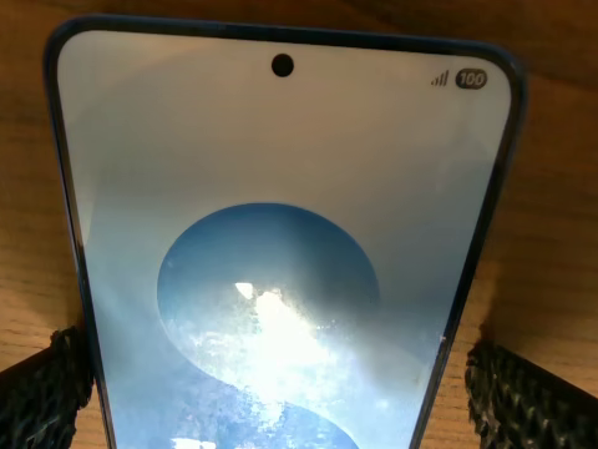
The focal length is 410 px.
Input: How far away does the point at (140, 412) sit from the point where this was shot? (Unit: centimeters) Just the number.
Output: 9.2
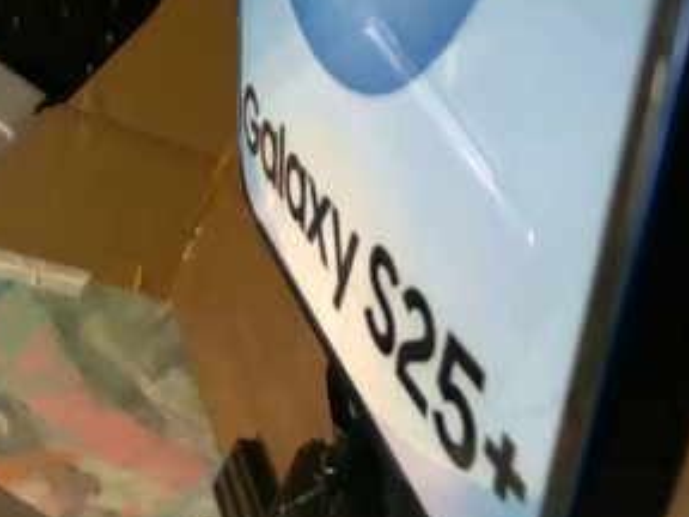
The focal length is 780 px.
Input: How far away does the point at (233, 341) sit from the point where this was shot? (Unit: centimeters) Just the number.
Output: 83.5
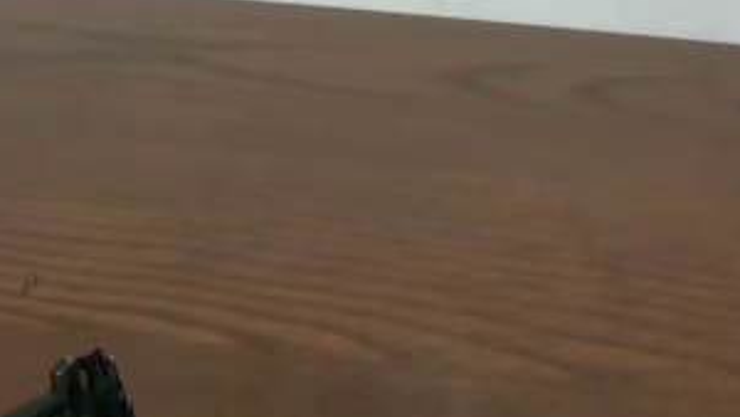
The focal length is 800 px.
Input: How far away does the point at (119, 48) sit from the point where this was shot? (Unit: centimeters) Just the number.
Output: 56.1
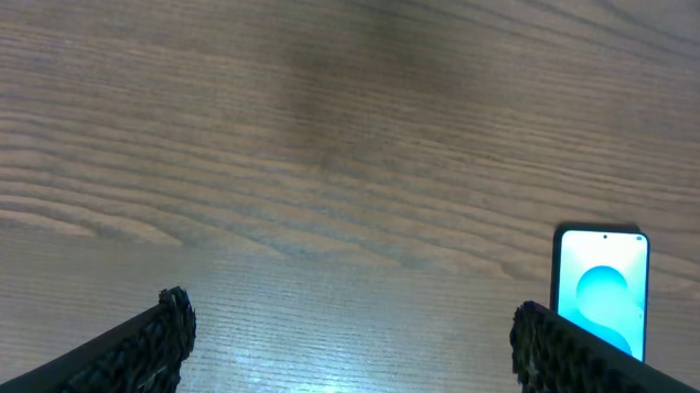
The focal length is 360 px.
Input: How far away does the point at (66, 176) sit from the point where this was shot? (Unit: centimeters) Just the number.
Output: 25.5
